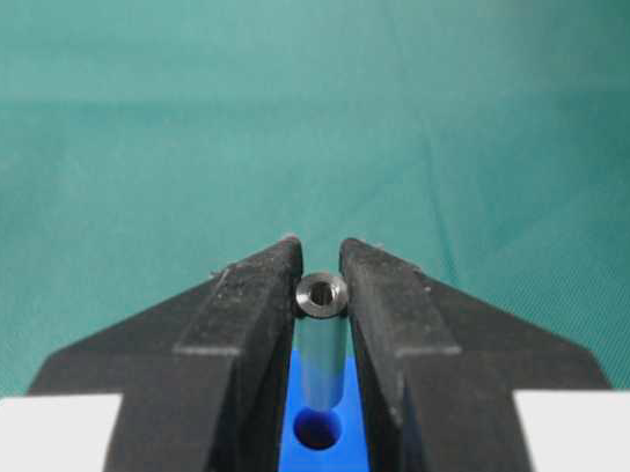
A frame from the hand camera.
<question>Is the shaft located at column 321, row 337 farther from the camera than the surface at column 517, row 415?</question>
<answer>Yes</answer>
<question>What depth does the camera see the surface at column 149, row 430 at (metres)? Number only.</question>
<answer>0.077</answer>
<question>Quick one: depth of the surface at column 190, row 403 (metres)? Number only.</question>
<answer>0.079</answer>
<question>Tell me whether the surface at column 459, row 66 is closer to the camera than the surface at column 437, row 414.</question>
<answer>No</answer>
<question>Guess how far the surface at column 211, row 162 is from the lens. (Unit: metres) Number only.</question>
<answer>0.329</answer>
